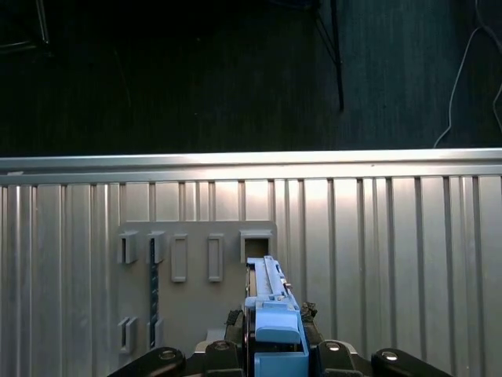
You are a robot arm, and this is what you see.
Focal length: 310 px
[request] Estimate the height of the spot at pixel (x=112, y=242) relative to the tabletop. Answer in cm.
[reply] It's 0 cm up.
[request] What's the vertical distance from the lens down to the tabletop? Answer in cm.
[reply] It's 41 cm up.
